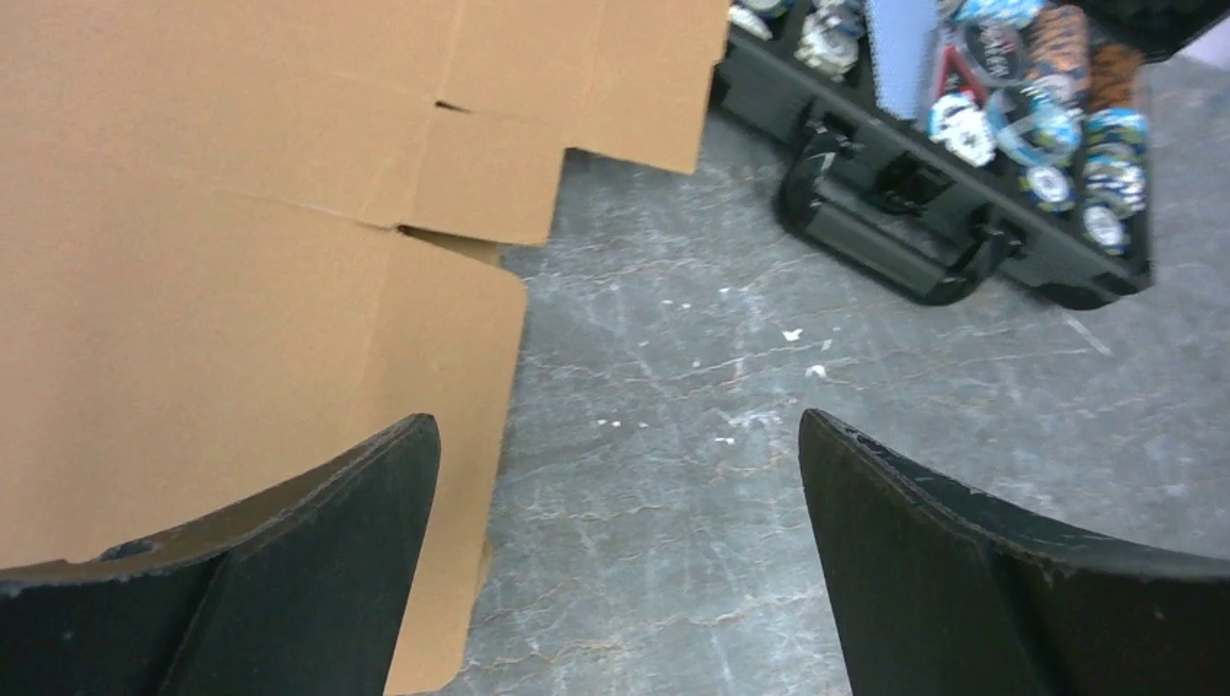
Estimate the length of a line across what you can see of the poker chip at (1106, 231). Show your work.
True size ~ 3.5 cm
Opposite edges: (1085, 210), (1124, 249)
Size in pixels = sqrt((1124 - 1085)**2 + (249 - 210)**2) = 55 px
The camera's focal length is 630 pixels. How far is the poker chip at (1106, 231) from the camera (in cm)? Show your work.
Depth = focal length * true size / size in pixels = 630 * 3.5 / 55 = 40.1 cm
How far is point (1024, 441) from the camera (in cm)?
38.1
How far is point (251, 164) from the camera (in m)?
0.25
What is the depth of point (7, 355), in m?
0.21
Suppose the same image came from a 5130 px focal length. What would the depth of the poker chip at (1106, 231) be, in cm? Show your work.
Depth = focal length * true size / size in pixels = 5130 * 3.5 / 55 = 326.5 cm
